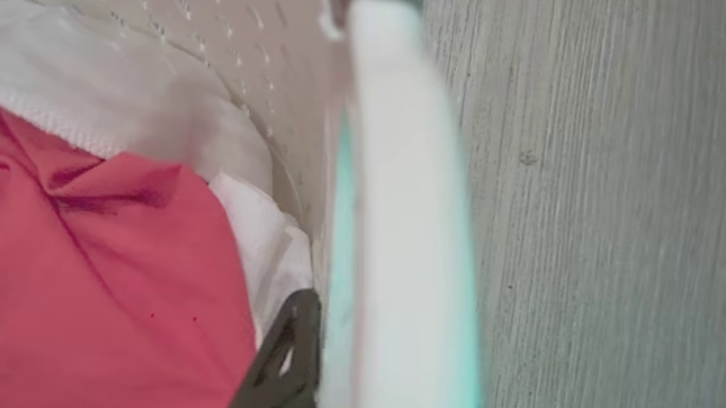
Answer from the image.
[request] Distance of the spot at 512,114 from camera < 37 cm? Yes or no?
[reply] yes
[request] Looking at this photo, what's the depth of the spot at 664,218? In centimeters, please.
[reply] 20.6
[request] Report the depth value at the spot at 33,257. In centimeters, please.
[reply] 14.1
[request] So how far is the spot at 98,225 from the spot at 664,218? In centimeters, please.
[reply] 19.0
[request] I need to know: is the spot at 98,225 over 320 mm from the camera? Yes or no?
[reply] no
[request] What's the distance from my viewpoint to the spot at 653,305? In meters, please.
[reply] 0.202
